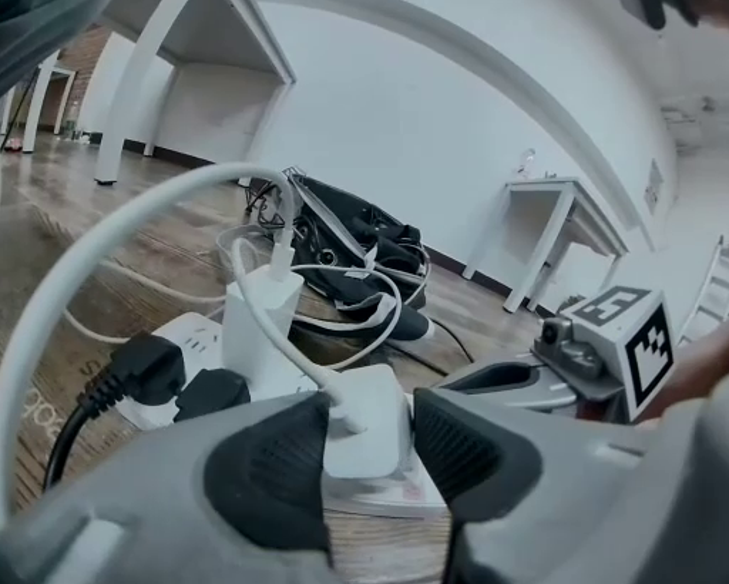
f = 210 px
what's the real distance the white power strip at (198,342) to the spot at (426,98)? 1634 millimeters
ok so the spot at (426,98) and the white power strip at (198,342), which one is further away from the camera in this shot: The spot at (426,98)
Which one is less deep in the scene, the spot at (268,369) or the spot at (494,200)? The spot at (268,369)
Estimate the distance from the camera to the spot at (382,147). 1177 millimeters
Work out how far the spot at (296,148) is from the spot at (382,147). 534 millimeters
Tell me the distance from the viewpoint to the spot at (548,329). 149 millimeters
